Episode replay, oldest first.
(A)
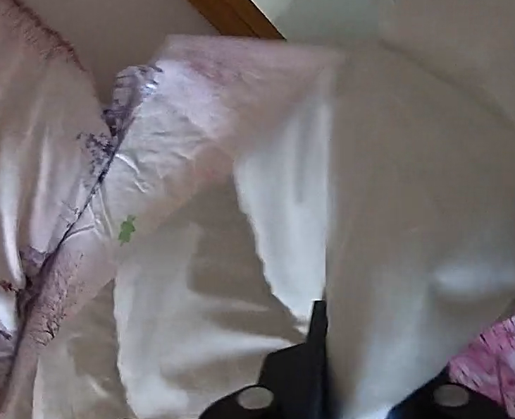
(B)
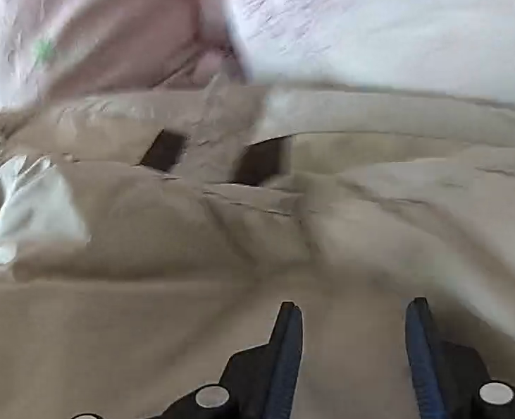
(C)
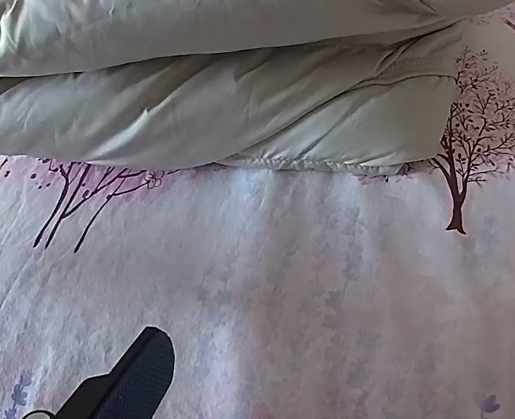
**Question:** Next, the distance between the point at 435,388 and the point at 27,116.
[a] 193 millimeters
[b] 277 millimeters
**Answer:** a

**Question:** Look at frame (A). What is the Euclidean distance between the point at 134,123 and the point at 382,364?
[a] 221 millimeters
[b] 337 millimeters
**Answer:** b

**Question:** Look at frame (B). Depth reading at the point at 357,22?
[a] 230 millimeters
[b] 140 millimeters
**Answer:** a

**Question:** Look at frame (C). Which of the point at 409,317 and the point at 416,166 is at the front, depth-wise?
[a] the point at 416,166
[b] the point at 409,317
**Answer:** b

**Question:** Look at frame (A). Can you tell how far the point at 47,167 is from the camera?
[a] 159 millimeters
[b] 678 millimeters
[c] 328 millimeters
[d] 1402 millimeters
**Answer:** c

